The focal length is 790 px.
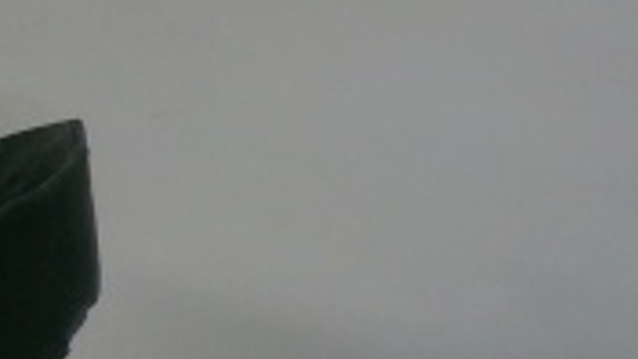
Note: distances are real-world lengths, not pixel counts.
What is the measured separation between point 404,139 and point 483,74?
37mm

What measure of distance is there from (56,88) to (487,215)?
0.474ft

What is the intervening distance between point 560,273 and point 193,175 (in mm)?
103

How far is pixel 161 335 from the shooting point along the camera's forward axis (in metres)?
0.19

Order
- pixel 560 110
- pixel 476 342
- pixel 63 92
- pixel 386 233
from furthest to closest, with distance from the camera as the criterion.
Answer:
pixel 63 92, pixel 560 110, pixel 386 233, pixel 476 342

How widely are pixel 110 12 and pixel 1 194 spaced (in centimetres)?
22.6

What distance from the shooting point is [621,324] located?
0.18 m

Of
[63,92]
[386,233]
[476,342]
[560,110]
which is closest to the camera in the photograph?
[476,342]

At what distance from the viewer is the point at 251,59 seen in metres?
0.26

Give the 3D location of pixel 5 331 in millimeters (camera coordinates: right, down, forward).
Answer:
(-27, 13, 74)

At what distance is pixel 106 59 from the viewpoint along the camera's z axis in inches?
10.50

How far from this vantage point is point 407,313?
0.19m

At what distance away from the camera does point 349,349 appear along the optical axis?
0.18 m

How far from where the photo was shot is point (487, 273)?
190 mm

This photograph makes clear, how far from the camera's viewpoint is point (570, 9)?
254 mm

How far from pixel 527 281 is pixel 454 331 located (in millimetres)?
22

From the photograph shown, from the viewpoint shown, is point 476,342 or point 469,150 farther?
point 469,150

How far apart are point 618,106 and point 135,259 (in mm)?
139

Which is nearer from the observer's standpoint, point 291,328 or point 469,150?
point 291,328

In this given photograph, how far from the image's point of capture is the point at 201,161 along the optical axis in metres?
0.23

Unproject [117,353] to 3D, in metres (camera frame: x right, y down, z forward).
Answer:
(-0.045, 0.039, 0.190)

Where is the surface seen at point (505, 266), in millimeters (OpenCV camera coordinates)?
(46, 21, 190)

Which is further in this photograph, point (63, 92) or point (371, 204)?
point (63, 92)
